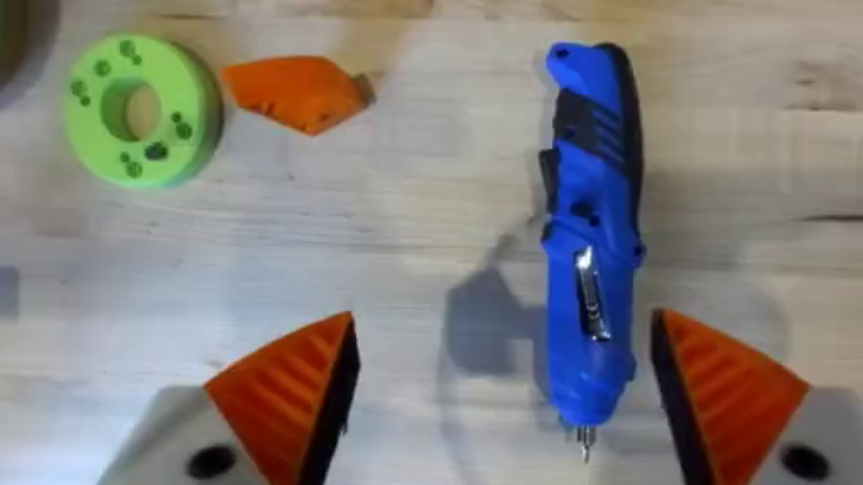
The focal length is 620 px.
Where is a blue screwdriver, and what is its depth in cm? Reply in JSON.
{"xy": [591, 161], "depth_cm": 31.9}
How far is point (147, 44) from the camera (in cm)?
35.6
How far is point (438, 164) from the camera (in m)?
0.365
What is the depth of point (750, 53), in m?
0.343
